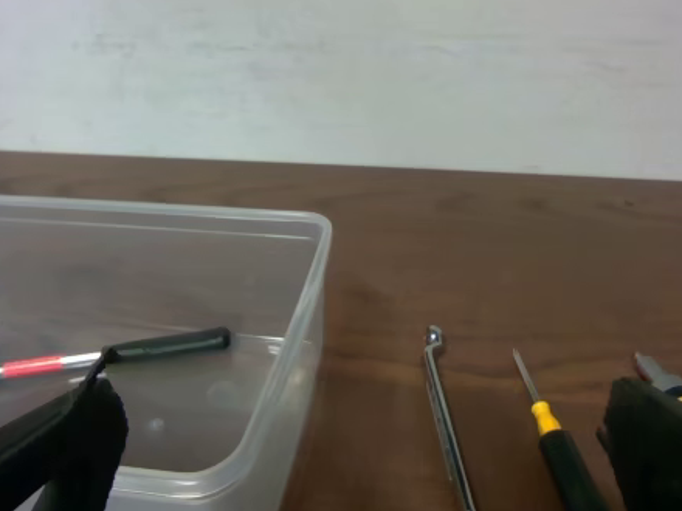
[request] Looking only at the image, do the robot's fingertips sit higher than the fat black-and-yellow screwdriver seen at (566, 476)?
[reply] Yes.
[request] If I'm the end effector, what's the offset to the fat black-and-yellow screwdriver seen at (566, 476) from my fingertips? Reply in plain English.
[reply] To touch the fat black-and-yellow screwdriver seen at (566, 476), the robot must shift its gripper 0.104 m right, 0.144 m down and 0.109 m forward.
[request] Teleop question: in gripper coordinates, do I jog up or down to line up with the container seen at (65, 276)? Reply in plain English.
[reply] To aim directly at the container seen at (65, 276), the end effector must shift, in its own frame, down.
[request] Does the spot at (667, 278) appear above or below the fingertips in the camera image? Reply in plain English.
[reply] The spot at (667, 278) appears above the fingertips in the camera image.
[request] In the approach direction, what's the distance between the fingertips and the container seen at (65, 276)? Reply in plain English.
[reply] Depth-wise, along the approach, the container seen at (65, 276) lies in front of the fingers by 0.236 m.
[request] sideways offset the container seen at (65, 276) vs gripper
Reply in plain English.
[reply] The lateral offset of the container seen at (65, 276) from the gripper fingertips is 0.209 m left.
